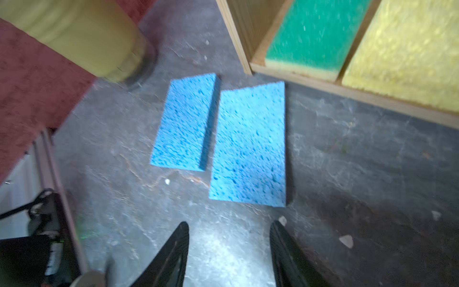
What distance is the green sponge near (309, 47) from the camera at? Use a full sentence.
Relative to the camera, the green sponge near (309, 47) sits at a depth of 0.147 m.
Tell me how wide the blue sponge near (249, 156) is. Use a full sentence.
From the image, the width of the blue sponge near (249, 156) is estimated at 0.074 m.
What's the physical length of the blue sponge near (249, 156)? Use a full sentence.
The length of the blue sponge near (249, 156) is about 0.120 m.
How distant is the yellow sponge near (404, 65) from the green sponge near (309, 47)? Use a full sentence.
The real-world distance between the green sponge near (309, 47) and the yellow sponge near (404, 65) is approximately 0.067 m.
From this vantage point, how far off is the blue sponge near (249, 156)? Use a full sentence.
From the lens, the blue sponge near (249, 156) is about 0.166 m away.
